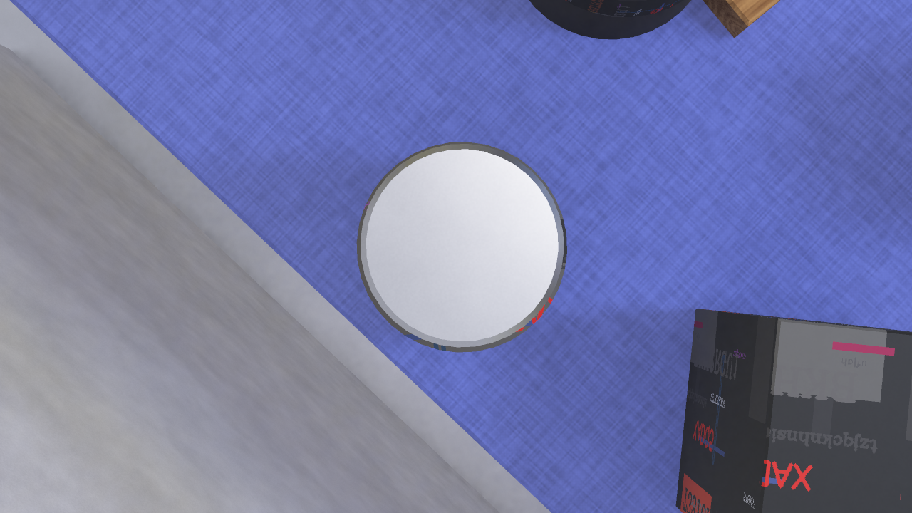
Compared to 0.11 m, is the jar wider? Format: JSON

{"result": false}

Estimate how far from the lens the jar is. (in m) Format: JSON

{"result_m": 0.351}

